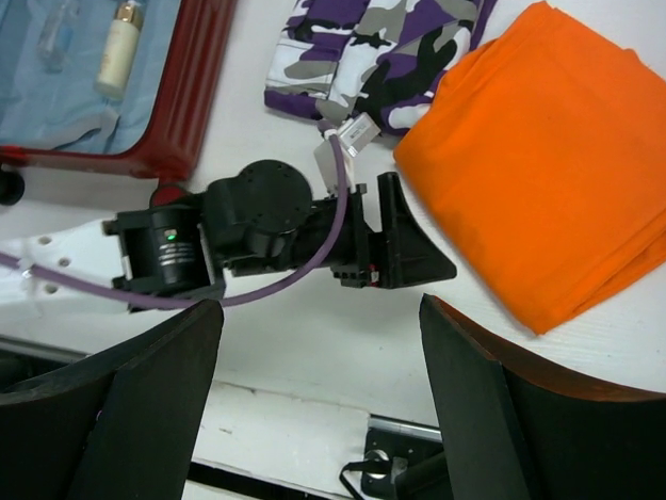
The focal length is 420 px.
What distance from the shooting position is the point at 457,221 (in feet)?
1.517

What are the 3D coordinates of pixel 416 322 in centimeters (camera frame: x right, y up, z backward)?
(9.5, -8.3, -47.9)

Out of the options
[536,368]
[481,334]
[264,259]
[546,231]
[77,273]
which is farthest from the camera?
[546,231]

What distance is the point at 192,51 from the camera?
525mm

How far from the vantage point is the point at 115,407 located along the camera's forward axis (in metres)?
0.078

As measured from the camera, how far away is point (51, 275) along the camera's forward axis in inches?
10.83

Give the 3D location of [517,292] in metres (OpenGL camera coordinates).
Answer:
(0.191, -0.044, -0.433)

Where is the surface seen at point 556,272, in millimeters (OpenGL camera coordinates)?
(226, -23, -422)

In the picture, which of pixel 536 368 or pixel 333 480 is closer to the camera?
pixel 536 368

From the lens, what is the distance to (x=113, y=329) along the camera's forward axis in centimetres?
58.0

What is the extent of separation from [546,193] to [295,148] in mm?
307

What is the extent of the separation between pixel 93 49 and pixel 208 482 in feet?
2.183

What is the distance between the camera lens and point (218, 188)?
289 mm

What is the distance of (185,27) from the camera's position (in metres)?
0.502

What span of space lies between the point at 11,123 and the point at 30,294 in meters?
0.572

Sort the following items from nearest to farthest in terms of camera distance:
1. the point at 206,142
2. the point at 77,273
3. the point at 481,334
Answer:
the point at 481,334
the point at 77,273
the point at 206,142

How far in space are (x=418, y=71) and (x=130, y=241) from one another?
1.154 ft

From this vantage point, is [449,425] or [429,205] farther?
[429,205]

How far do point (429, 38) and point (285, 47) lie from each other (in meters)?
0.186

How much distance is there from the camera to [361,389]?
0.481m

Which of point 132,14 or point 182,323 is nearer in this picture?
point 182,323

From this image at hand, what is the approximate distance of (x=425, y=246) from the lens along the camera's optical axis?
1.253 ft

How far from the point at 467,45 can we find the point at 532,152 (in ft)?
0.468
